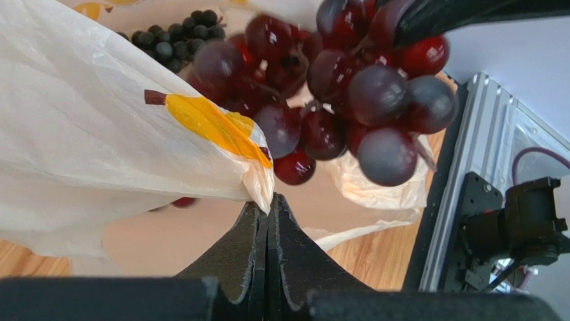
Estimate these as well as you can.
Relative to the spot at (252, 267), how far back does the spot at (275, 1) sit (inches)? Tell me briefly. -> About 3.1 inches further away.
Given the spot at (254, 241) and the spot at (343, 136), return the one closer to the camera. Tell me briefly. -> Looks like the spot at (254, 241).
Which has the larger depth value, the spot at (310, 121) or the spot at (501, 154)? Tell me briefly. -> The spot at (501, 154) lies farther out.
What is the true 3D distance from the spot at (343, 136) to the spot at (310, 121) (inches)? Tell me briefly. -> Around 0.5 inches, point to point.
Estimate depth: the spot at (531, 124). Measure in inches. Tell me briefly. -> Somewhere near 29.2 inches.
